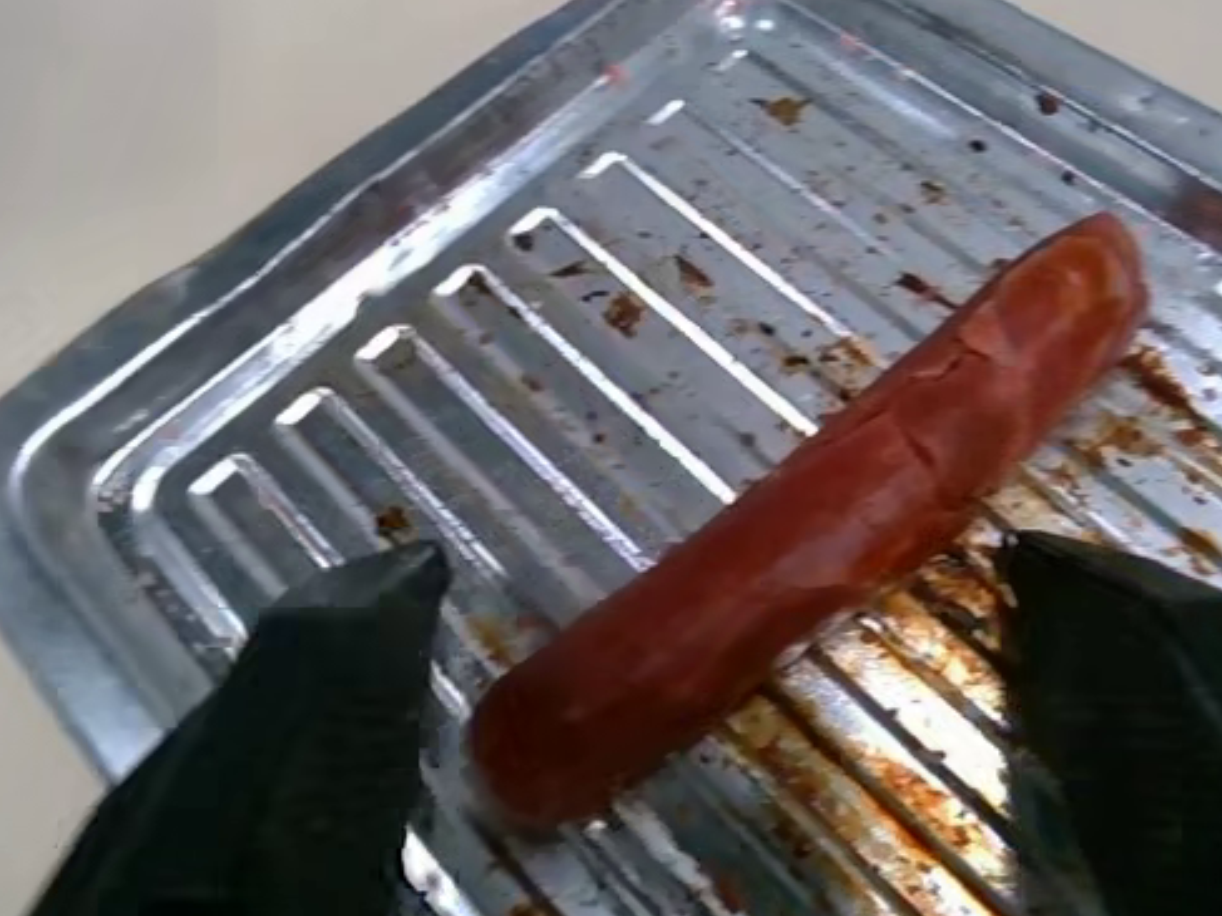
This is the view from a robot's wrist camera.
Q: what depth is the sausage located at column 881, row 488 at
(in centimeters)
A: Approximately 10.2 cm.
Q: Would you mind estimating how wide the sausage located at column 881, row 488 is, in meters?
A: Approximately 0.016 m.
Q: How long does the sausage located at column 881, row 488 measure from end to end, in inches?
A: Approximately 3.7 in.
